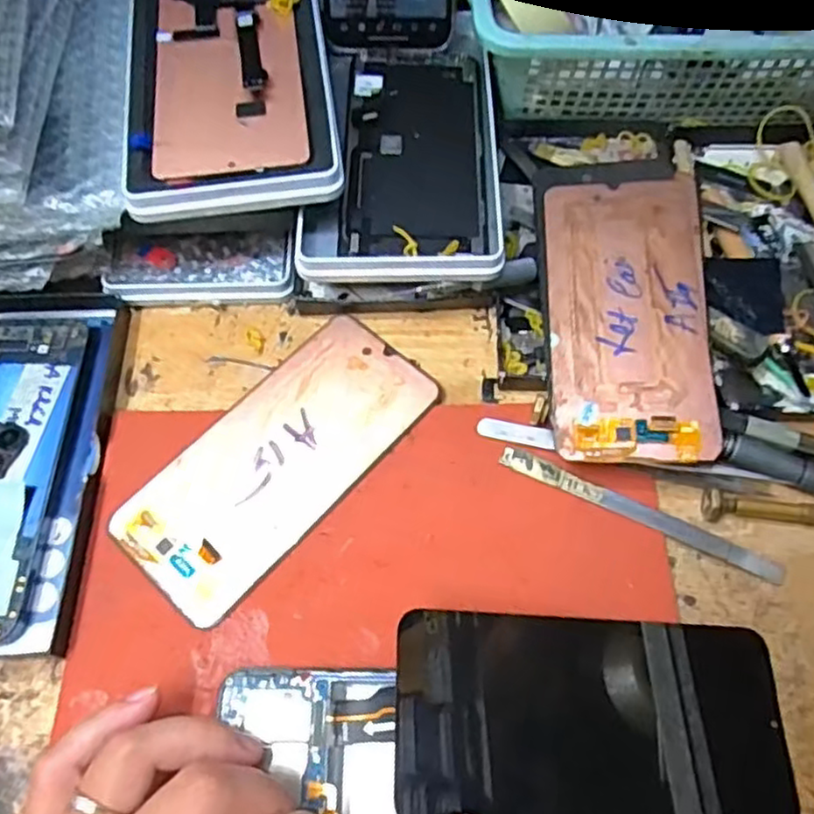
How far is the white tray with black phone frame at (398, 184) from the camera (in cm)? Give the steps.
Opposite edges: (398, 61), (398, 283)
Actual span across the line of sight ≈ 11.5 cm
Span in pixels = 283 − 61 = 222 px
Focal length ≈ 690 px
Depth = focal length × actual span ÷ span in pixels = 690 × 11.5 ÷ 222 = 35.7 cm
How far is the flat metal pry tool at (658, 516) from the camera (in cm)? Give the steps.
Opposite edges: (502, 453), (783, 576)
Actual span across the line of sight ≈ 13.5 cm
Span in pixels = √((783 − 502)² + (576 − 453)²) = 307 px
Depth = focal length × actual span ÷ span in pixels = 690 × 13.5 ÷ 307 = 30.3 cm
